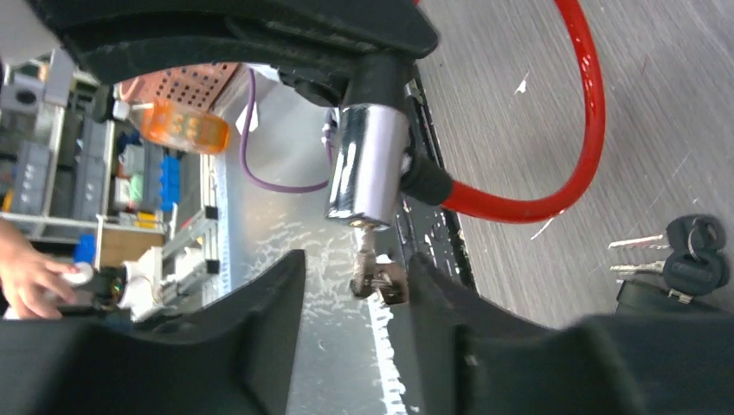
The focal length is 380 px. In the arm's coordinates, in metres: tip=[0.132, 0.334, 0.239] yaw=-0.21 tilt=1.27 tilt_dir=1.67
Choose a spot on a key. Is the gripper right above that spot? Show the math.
Key: at (697, 229)
Spot straight below the gripper: (547, 286)
Gap right in the image ~ 0.101 m
Gap up in the image ~ 0.031 m
Image right, in the arm's axes = (cos(yaw), sin(yaw)) = (cos(-0.21), sin(-0.21)) = (0.978, -0.208)
Image up, in the arm's axes = (-sin(yaw), cos(yaw)) = (0.208, 0.978)
Move = gap right * image right + gap up * image up = 0.101 * (0.978, -0.208) + 0.031 * (0.208, 0.978) = (0.105, 0.009) m
New position = tip + move = (0.132, 0.334) + (0.105, 0.009) = (0.237, 0.343) m
Distance to move = sqrt(0.105**2 + 0.009**2) = 0.105 m
Lined up (within 0.02 m)? 0.105 >= 0.02, so no
